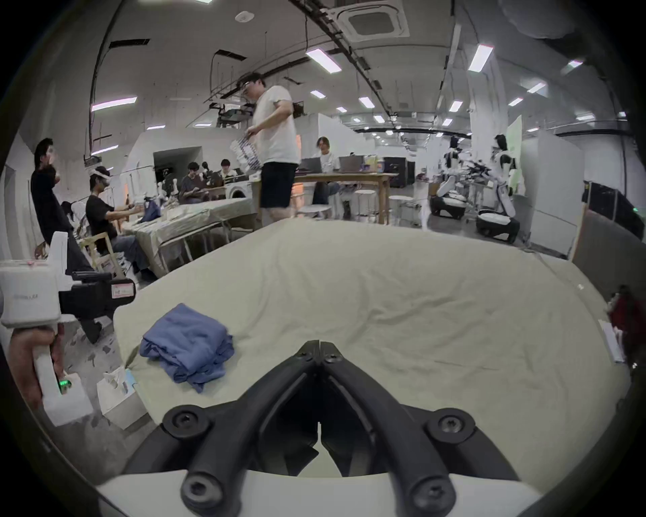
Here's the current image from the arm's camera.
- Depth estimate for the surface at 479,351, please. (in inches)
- approx. 10.7 inches
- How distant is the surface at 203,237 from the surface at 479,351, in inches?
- approx. 88.7 inches
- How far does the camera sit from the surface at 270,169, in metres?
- approx. 1.284 metres
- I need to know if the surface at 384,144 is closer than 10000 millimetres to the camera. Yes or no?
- yes
